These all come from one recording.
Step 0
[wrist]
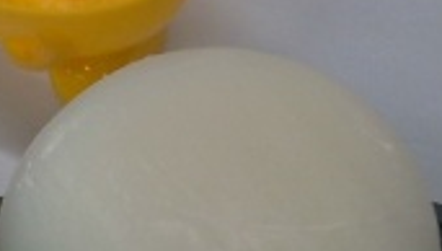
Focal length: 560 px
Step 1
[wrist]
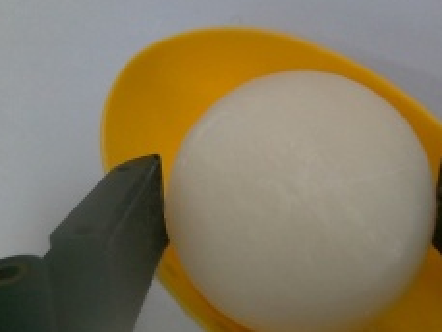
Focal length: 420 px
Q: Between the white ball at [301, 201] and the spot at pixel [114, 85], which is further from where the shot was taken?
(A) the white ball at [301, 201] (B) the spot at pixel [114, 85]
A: (B) the spot at pixel [114, 85]
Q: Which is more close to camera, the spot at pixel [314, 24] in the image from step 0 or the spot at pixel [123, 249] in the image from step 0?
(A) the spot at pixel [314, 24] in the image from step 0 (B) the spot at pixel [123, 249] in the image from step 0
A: (B) the spot at pixel [123, 249] in the image from step 0
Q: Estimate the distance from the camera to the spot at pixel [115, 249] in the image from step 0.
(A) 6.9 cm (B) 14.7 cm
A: (A) 6.9 cm
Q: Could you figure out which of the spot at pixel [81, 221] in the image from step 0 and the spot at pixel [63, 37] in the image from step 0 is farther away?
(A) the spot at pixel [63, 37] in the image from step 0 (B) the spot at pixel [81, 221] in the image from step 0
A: (A) the spot at pixel [63, 37] in the image from step 0
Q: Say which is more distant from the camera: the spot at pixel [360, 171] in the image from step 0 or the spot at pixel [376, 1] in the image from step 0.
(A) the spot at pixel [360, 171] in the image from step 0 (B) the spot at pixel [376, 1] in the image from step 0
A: (B) the spot at pixel [376, 1] in the image from step 0
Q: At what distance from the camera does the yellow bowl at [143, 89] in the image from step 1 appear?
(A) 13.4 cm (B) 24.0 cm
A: (A) 13.4 cm
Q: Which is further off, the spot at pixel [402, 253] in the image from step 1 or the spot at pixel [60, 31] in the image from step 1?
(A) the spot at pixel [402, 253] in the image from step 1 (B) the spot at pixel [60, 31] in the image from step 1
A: (B) the spot at pixel [60, 31] in the image from step 1
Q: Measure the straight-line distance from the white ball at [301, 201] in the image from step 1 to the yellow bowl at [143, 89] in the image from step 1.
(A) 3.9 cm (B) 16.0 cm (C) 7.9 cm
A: (C) 7.9 cm
